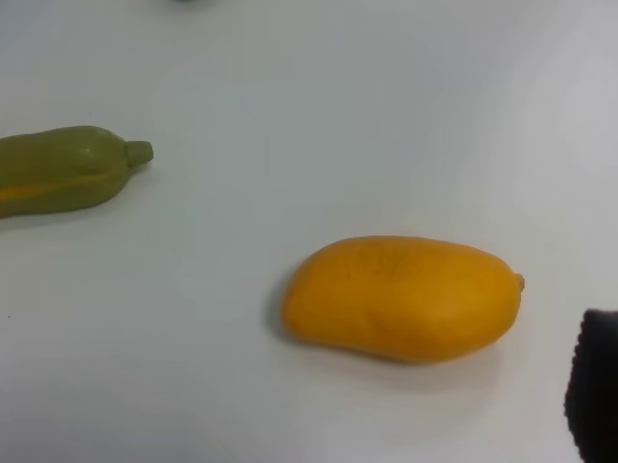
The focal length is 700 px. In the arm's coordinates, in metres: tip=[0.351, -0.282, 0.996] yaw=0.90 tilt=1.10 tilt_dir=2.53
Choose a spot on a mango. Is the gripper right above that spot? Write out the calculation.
Mango: pixel (400, 298)
Where the gripper would land: below the picture
Gap right in the picture: about 0.044 m
Gap up in the picture: about 0.119 m
Picture right, in the arm's axes = (cos(yaw), sin(yaw)) = (cos(0.90), sin(0.90)) = (0.622, 0.783)
Picture up, in the arm's axes = (-sin(yaw), cos(yaw)) = (-0.783, 0.622)
Move = gap right * picture right + gap up * picture up = 0.044 * (0.622, 0.783) + 0.119 * (-0.783, 0.622) = (-0.066, 0.108) m
New position = tip + move = (0.351, -0.282) + (-0.066, 0.108) = (0.285, -0.174) m
Length of the move = sqrt((-0.066)^2 + 0.108^2) = 0.127 m
Lined up (within 0.02 m)? 0.127 >= 0.02, so no
